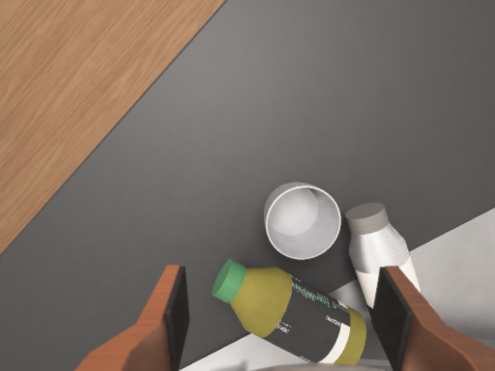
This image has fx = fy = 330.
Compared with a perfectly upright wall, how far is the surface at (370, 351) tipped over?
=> 0 degrees
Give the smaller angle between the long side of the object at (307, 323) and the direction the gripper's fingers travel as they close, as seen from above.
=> 31 degrees
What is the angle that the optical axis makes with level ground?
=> 79 degrees
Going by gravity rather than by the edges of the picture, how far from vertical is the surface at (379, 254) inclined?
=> 62 degrees
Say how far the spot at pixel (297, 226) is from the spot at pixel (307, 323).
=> 7.6 cm
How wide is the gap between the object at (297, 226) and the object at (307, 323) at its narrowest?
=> 1.6 cm
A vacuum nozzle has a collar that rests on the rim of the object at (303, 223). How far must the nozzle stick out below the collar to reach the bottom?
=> 3.9 cm
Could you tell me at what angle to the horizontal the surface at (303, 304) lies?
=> 43 degrees
